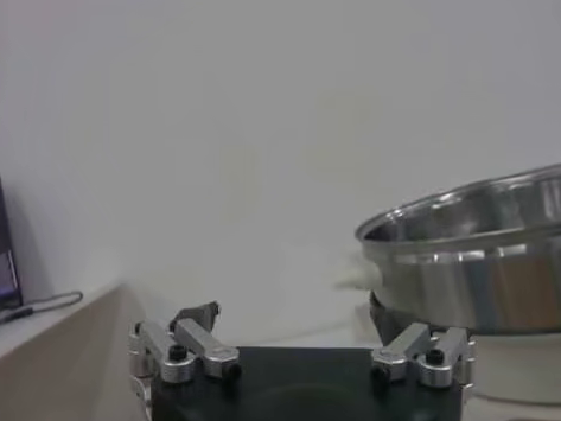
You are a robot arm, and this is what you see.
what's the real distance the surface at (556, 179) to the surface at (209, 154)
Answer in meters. 0.55
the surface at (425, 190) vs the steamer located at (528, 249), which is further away surface at (425, 190)
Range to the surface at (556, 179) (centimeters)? 45
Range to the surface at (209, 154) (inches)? 30
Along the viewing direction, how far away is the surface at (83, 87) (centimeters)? 78
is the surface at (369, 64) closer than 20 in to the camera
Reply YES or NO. NO
